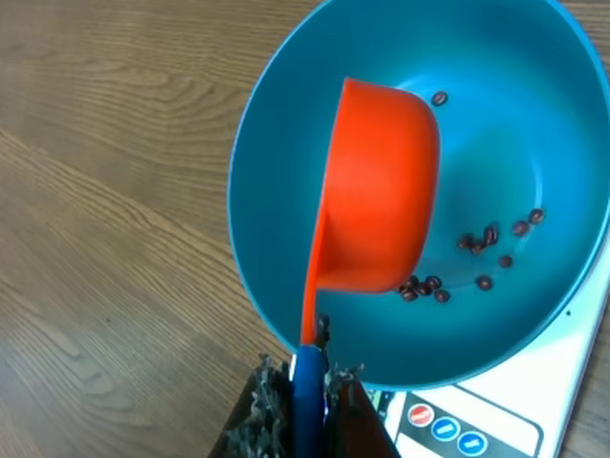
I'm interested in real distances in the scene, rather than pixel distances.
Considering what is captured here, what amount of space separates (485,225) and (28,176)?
1.904 ft

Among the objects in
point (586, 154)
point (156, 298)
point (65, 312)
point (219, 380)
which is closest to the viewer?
point (586, 154)

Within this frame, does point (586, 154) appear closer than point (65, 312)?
Yes

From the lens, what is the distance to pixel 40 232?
23.04 inches

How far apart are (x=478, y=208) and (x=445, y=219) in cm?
1.7

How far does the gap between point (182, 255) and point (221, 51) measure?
0.175 metres

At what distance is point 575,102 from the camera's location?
0.187m

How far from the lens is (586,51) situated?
147mm

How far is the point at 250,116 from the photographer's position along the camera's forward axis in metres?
0.242

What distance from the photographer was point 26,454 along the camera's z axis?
54.6 centimetres

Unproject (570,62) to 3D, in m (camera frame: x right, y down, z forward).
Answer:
(0.092, -0.057, 0.167)

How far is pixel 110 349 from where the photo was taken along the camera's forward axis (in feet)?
1.547

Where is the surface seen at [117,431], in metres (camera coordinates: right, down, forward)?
(-0.164, 0.178, 0.450)

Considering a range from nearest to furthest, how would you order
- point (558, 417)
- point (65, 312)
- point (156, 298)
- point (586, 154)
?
point (586, 154) → point (558, 417) → point (156, 298) → point (65, 312)

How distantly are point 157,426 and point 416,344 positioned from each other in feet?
0.925

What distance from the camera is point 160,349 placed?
425mm

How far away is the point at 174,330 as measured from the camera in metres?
0.416

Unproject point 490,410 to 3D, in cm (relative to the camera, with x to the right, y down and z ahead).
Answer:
(8.8, 8.6, 23.5)

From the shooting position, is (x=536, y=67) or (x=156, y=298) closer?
(x=536, y=67)

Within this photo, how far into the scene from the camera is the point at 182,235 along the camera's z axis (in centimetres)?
42.5

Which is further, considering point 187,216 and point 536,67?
point 187,216

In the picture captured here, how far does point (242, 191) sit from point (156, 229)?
8.93 inches

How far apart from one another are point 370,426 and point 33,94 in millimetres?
710
